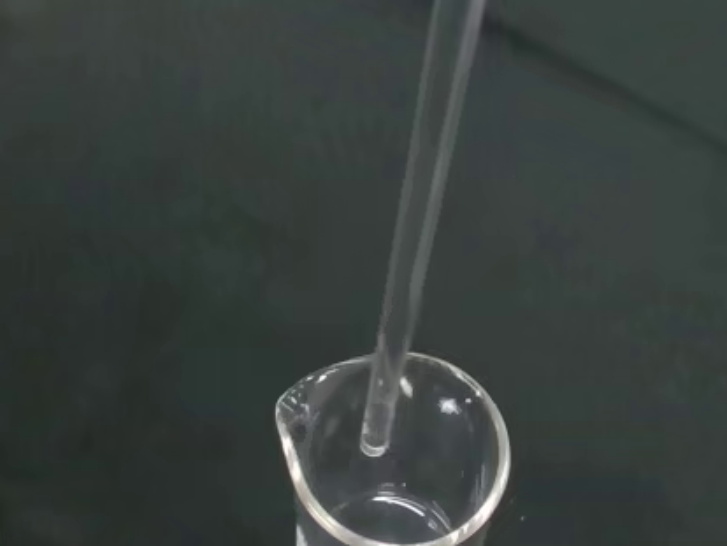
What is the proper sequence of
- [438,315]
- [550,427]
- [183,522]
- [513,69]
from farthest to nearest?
[513,69], [438,315], [550,427], [183,522]

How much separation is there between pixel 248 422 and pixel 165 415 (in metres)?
0.033

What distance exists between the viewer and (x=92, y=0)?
1.945 ft

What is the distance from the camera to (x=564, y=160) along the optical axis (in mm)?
534

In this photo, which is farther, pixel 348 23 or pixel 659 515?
pixel 348 23

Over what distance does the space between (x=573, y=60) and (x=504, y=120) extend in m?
0.063

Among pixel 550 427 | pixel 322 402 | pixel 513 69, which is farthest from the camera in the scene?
pixel 513 69

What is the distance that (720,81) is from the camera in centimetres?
57.3

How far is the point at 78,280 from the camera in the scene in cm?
47.9

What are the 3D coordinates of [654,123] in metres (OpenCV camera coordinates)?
(0.151, -0.078, 0.551)

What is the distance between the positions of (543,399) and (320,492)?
0.409ft

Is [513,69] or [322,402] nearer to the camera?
[322,402]

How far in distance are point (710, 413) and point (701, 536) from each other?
0.056 m

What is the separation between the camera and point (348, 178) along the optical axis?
521mm

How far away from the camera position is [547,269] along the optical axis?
491mm

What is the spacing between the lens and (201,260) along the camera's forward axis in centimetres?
48.8

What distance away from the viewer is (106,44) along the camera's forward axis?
572 mm

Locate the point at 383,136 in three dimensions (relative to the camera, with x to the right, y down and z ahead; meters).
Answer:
(0.010, -0.069, 0.539)

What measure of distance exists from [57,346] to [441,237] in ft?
0.579

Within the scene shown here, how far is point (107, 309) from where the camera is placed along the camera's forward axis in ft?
1.543

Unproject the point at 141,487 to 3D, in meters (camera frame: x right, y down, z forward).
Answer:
(-0.085, 0.083, 0.420)

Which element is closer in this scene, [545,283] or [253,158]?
[545,283]

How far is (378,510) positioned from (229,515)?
0.187ft
